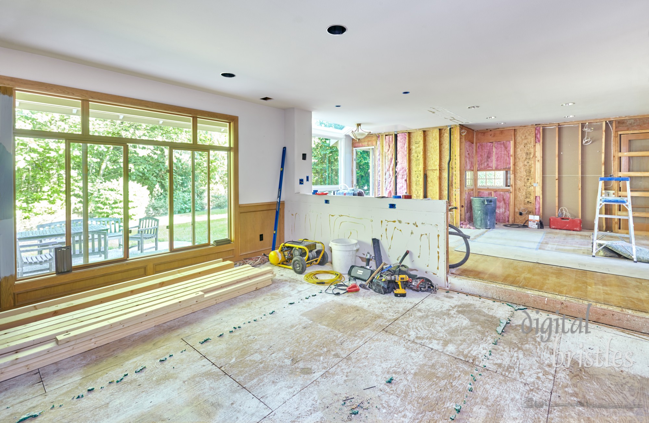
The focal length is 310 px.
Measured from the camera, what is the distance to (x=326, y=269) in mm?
5309

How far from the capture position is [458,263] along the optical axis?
15.4 feet

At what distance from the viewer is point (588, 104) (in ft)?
19.5

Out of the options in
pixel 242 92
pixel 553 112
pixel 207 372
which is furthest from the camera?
pixel 553 112

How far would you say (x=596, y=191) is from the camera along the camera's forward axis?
7676mm

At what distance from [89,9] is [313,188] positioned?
7468 millimetres

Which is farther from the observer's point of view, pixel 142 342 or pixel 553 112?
pixel 553 112

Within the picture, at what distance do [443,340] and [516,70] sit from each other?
3.52 m

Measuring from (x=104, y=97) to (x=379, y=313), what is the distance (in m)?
4.42

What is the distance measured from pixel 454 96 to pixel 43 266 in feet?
21.1

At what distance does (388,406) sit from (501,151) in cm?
862

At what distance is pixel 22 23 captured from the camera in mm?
2832

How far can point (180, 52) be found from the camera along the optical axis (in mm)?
3486

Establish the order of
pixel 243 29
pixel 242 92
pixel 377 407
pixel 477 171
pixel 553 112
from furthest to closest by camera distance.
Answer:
1. pixel 477 171
2. pixel 553 112
3. pixel 242 92
4. pixel 243 29
5. pixel 377 407

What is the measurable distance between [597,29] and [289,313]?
418 centimetres

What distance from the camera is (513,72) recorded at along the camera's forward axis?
4141 mm

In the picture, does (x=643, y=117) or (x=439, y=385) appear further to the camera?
(x=643, y=117)

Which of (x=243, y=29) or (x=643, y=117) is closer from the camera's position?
(x=243, y=29)

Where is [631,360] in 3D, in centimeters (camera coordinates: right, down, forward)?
(255, 124, 260)

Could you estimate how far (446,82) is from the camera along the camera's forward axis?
4586 mm

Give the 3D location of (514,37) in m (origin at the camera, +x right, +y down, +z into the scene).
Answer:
(1.87, -1.72, 3.09)

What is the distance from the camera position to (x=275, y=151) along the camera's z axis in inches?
246

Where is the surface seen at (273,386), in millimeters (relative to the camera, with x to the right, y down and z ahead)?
(-378, 1300, 2330)
